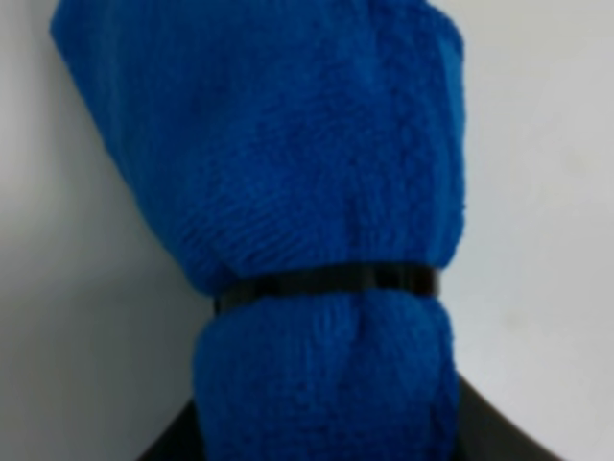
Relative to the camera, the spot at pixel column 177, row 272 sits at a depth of 14.7 centimeters.
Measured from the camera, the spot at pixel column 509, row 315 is 17.6 centimeters away.
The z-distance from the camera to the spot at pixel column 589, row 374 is 18.5 centimeters.
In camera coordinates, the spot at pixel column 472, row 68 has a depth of 17.3 centimeters.
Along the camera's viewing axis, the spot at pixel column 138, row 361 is 14.5 centimeters out.
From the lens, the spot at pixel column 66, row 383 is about 14.0 centimeters away.
